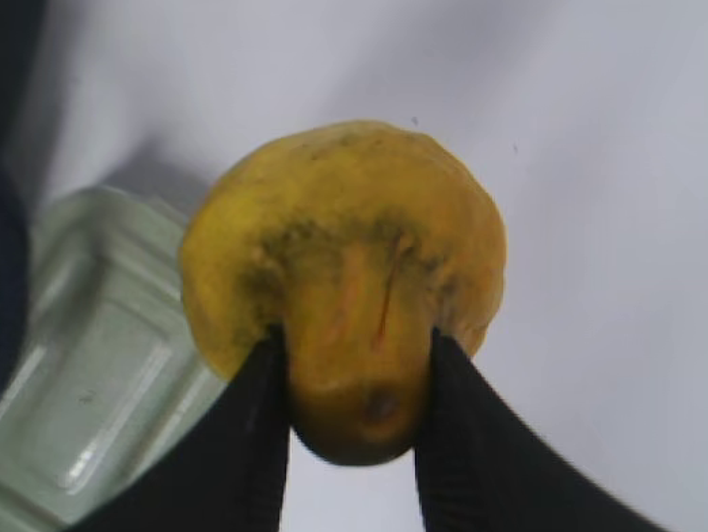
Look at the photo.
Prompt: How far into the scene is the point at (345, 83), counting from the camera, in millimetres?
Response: About 301 millimetres.

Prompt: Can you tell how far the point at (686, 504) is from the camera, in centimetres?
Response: About 33.1 centimetres.

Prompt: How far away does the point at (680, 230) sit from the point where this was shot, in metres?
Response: About 0.320 metres.

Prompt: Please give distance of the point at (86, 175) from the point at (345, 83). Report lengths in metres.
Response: About 0.122 metres.

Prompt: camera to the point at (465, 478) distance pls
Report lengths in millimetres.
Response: About 82 millimetres.

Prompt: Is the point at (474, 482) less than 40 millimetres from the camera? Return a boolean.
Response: False

